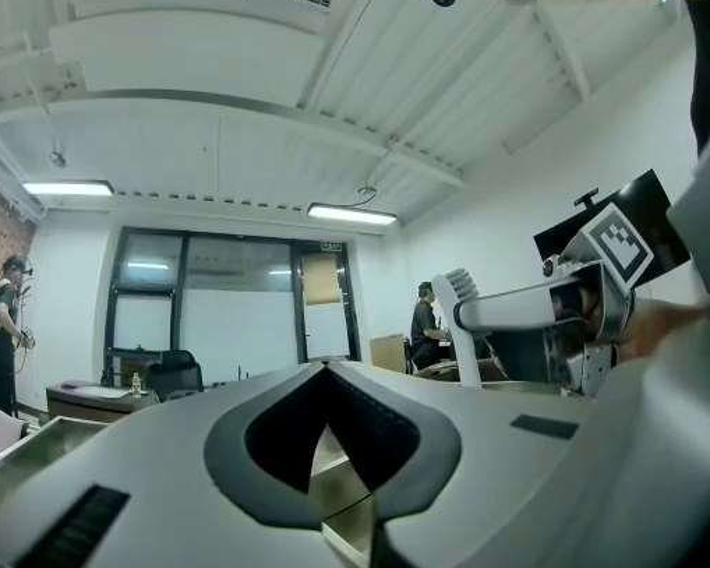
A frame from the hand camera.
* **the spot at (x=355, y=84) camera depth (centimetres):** 130
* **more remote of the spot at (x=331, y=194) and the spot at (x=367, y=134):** spot at (x=331, y=194)
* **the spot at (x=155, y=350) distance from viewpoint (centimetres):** 192
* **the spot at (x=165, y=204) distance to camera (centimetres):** 196
